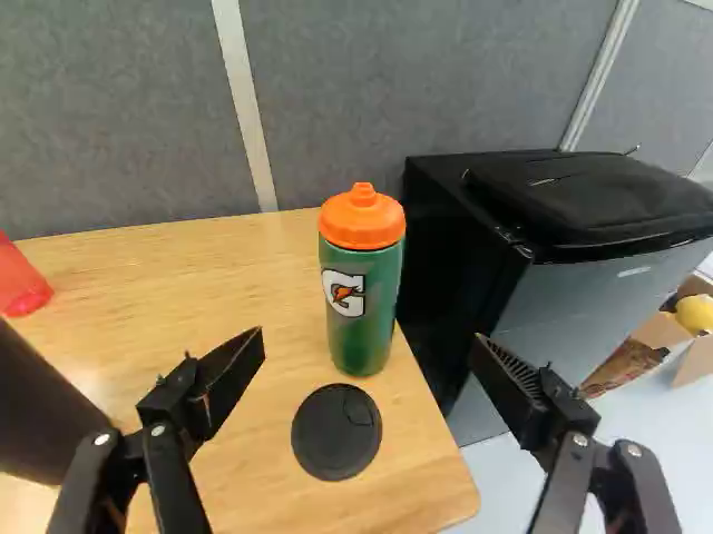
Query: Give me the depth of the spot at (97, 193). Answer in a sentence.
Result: It's 50.0cm away.
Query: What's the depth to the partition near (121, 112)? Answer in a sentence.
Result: It's about 43.5cm away.
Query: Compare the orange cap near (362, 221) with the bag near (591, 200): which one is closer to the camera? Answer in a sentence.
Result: The nearer one is the orange cap.
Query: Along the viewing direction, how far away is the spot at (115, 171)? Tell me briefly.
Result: About 48.7cm from the camera.
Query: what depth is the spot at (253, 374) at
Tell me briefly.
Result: 17.1cm.
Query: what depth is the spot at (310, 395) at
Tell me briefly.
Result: About 28.2cm from the camera.
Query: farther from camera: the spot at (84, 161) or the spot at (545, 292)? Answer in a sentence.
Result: The spot at (84, 161) is further away.
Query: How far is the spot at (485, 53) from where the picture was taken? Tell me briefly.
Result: Looks like 52.0cm.
